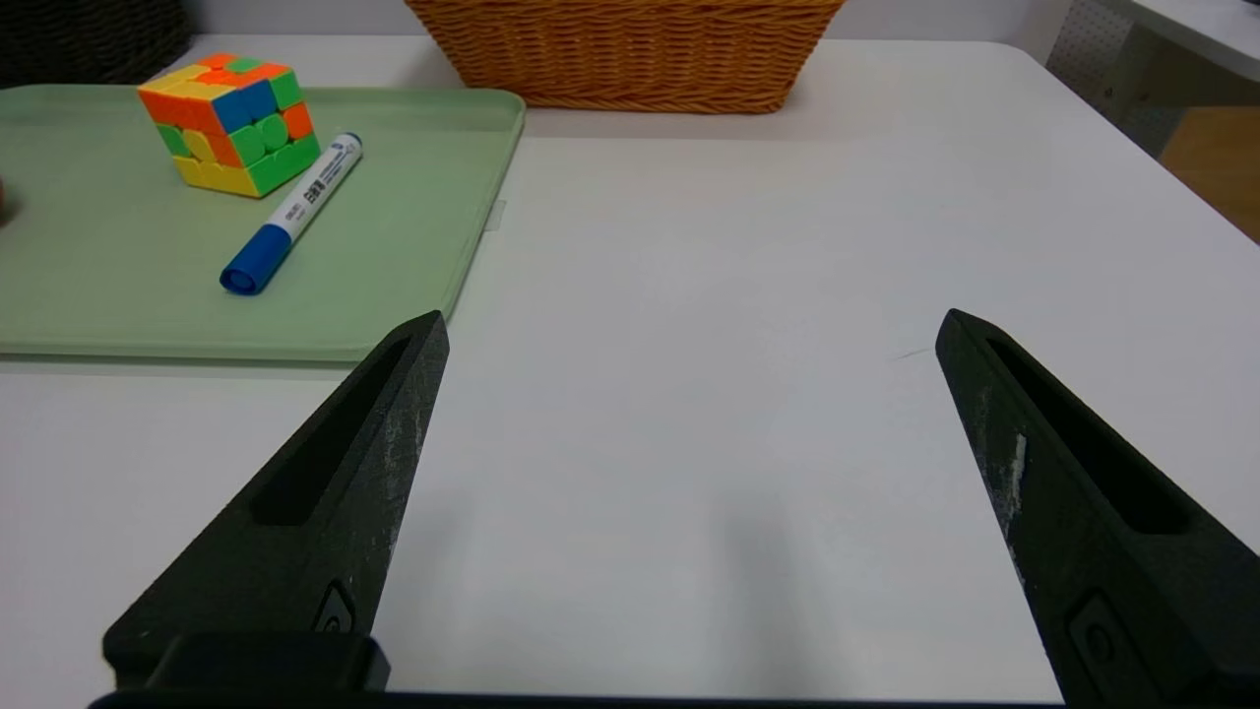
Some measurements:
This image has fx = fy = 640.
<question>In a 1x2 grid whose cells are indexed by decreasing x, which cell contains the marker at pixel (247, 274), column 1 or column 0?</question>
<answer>column 1</answer>
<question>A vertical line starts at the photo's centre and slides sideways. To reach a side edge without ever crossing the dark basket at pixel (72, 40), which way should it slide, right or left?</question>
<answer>right</answer>
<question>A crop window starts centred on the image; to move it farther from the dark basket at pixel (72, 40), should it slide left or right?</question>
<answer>right</answer>
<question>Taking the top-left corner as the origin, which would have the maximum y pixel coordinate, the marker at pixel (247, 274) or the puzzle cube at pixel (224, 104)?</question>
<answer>the marker</answer>
